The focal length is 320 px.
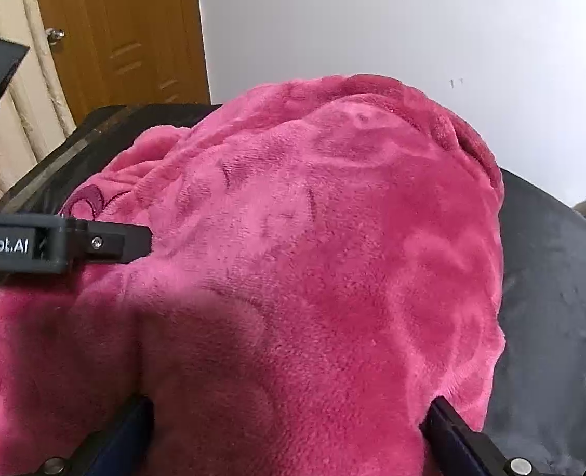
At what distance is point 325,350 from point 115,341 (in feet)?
0.251

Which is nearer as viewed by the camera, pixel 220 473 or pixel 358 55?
pixel 220 473

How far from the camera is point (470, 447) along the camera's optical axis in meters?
0.065

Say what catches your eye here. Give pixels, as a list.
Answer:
- wooden door (124, 34)

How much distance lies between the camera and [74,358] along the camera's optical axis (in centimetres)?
10.0

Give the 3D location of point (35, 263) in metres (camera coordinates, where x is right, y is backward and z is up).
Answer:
(-0.099, -0.097, -0.004)

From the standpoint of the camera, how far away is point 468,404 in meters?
0.095

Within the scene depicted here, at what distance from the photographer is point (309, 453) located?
69 mm

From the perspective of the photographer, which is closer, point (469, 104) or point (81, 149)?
point (81, 149)

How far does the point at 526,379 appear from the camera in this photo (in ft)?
0.596

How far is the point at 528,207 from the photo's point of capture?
0.325m

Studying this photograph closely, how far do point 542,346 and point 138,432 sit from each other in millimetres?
286

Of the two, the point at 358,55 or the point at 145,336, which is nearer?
the point at 145,336

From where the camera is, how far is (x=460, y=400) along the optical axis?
0.313 feet

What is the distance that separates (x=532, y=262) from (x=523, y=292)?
0.050 meters

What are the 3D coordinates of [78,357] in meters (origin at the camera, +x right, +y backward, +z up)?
(-0.084, -0.100, -0.042)

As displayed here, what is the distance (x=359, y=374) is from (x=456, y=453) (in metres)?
0.039

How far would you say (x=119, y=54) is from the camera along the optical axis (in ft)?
3.663
